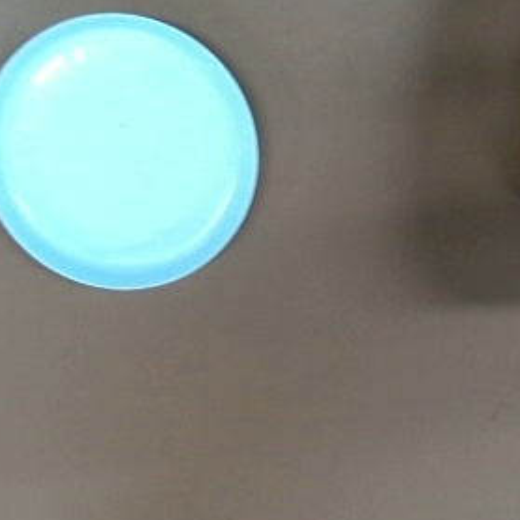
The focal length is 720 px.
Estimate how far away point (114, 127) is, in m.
0.494
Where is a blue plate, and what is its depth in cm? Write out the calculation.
Position in the image: (120, 150)
Edge pixels: (119, 13), (119, 289)
Apparent size = 289 - 13 = 276 px
Physical size ~ 18.7 cm
Depth = focal length * physical size / apparent size = 720 * 18.7 / 276 = 48.8 cm
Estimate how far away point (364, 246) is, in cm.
55.4
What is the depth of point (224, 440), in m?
0.598
